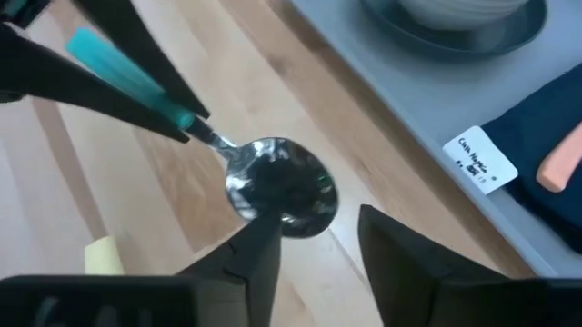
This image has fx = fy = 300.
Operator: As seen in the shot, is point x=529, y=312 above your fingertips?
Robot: no
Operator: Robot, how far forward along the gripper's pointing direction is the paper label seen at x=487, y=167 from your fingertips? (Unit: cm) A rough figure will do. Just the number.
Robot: 12
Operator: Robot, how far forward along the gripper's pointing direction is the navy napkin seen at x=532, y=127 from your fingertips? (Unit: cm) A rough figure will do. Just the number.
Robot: 15
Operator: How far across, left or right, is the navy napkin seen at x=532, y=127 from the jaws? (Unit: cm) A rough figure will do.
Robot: right 19
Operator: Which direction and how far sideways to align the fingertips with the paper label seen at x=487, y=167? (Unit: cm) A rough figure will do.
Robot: right 14
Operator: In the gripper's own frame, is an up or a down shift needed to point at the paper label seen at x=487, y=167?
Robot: down
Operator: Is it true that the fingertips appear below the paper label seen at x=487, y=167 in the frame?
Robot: yes
